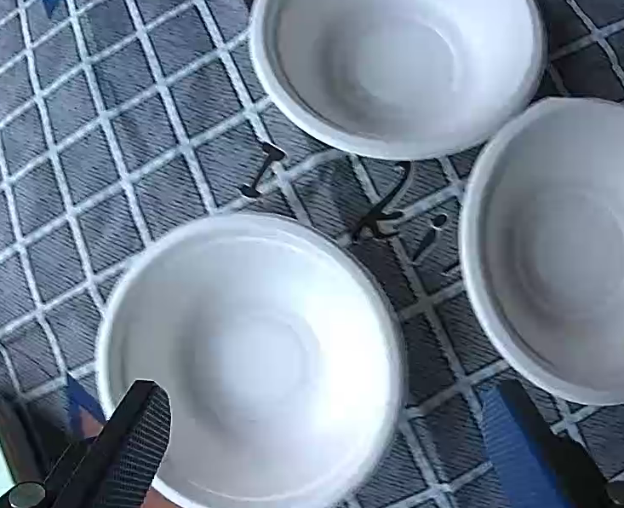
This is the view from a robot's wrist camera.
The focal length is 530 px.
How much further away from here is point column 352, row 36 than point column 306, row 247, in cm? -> 4.3
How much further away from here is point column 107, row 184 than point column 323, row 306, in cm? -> 5.0
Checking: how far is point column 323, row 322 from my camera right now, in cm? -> 22.9
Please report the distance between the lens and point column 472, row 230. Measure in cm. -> 20.1
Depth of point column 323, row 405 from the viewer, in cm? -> 22.5
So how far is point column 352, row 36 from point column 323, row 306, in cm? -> 13.9
